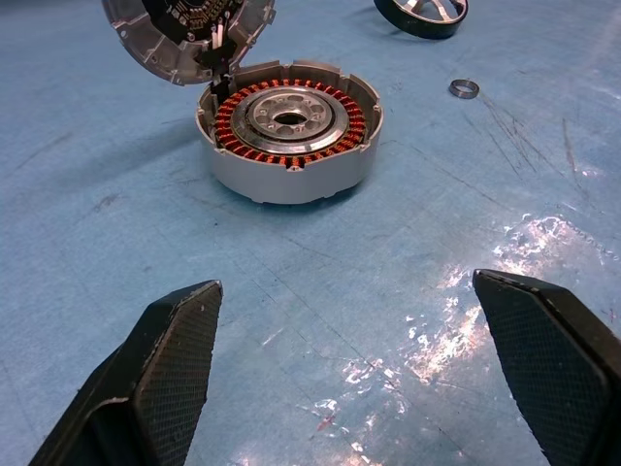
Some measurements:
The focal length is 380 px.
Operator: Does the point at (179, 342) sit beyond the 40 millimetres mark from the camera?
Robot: Yes.
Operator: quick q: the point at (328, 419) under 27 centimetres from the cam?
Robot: Yes.
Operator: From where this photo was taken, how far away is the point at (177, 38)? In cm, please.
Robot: Approximately 17.5 centimetres.
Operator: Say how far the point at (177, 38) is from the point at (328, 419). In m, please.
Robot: Approximately 0.176 metres.
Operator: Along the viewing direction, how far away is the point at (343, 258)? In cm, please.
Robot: Approximately 17.5 centimetres.
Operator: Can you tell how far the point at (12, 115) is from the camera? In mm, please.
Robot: Approximately 217 millimetres.
